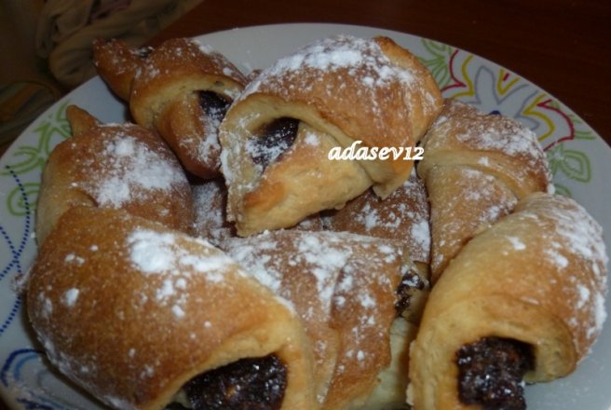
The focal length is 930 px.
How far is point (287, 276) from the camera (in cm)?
27.9
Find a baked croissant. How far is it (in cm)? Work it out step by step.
Position in the image: (321, 125)
Endpoints: (228, 198), (420, 63)
Size in the image = √((420 - 228)² + (198 - 63)²) = 235 px
True size ≈ 7.5 cm
Depth = focal length × true size / size in the image = 930 × 7.5 / 235 = 29.7 cm
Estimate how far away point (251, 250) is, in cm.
28.8
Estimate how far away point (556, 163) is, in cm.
34.7
